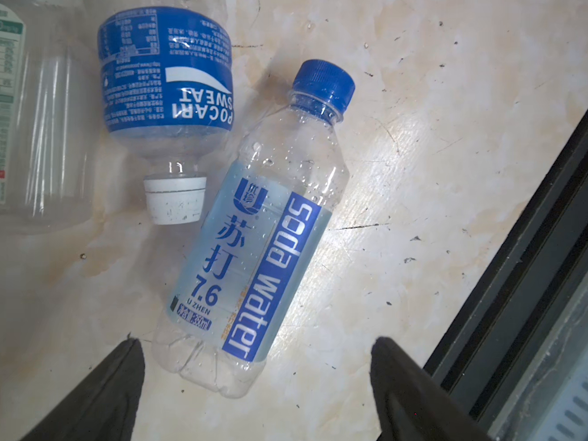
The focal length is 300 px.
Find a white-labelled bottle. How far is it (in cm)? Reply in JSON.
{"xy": [12, 126], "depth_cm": 12.2}
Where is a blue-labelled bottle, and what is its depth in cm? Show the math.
Location: (286, 180)
Edge pixels: (215, 201), (316, 247)
Apparent size = sqrt((316 - 215)**2 + (247 - 201)**2) = 111 px
Real size ~ 5.2 cm
Depth = focal length * real size / apparent size = 300 * 5.2 / 111 = 14.1 cm
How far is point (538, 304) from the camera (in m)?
0.214
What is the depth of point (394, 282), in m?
0.205
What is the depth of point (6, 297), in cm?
18.0
